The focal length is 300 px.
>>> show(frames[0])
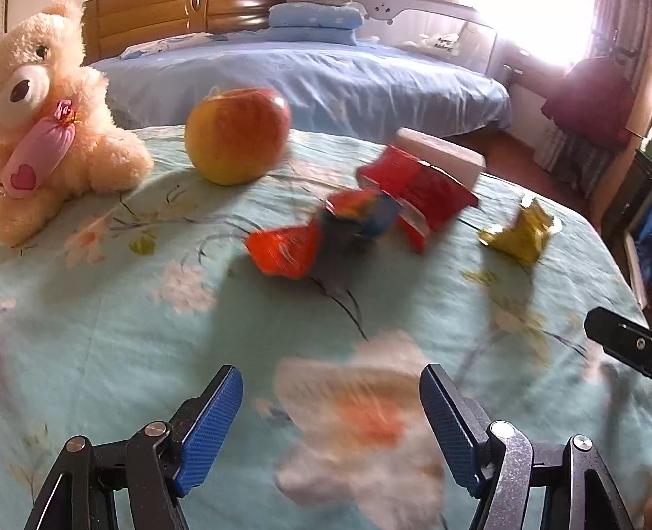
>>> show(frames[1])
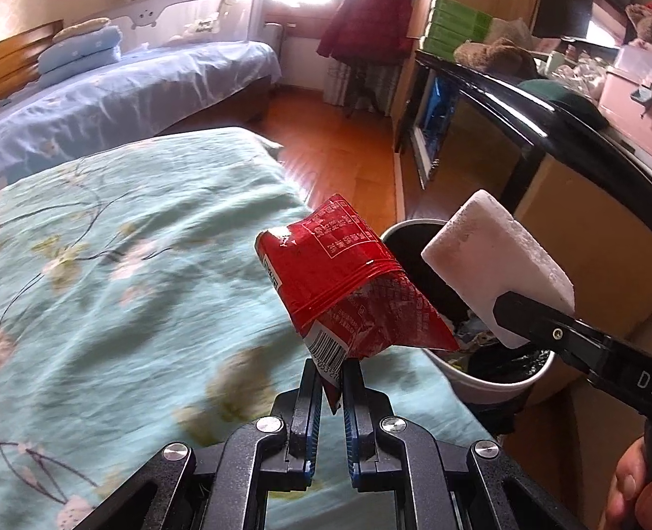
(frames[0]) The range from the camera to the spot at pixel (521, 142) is 206.6 cm.
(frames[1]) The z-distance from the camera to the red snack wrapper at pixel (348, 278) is 10.3 cm.
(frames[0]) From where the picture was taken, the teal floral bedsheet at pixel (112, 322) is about 14.3 cm away.
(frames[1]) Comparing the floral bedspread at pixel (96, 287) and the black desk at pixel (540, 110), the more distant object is the black desk.
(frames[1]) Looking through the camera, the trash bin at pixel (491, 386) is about 18.0 cm away.
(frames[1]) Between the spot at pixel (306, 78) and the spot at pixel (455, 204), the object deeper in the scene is the spot at pixel (306, 78).
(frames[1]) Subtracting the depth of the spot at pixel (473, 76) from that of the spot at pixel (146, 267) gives -27.3 cm.
